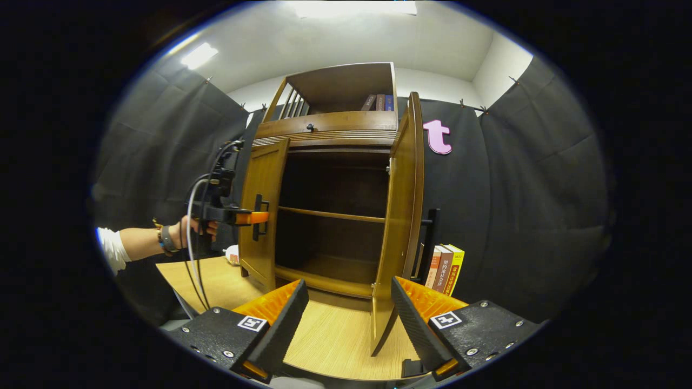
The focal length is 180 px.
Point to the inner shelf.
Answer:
[330,215]

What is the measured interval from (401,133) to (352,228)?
2.074 ft

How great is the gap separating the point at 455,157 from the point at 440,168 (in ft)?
0.430

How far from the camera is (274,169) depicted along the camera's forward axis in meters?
0.438

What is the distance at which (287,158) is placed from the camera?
0.665m

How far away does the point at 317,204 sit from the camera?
34.70 inches

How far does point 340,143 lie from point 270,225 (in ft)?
1.110

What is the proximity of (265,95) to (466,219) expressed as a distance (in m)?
2.238

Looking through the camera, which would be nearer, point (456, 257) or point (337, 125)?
point (456, 257)

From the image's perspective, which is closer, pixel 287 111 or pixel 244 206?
pixel 244 206

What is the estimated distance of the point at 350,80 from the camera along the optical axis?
0.698 metres

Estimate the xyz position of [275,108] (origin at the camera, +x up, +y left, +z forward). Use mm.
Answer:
(849, 589, 1157)

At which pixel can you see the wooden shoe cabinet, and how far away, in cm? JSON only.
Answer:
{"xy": [330, 129], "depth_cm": 52.4}

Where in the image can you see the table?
(334,341)

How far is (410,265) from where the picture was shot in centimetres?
17.5

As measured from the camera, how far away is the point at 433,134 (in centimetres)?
90.3

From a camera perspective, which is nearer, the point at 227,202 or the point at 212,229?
the point at 212,229

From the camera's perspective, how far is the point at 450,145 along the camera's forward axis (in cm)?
87.1

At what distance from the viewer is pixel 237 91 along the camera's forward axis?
1681 millimetres

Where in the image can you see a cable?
(191, 258)

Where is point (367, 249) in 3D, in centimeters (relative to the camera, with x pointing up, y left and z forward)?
(-28.1, -10.2, 80.7)
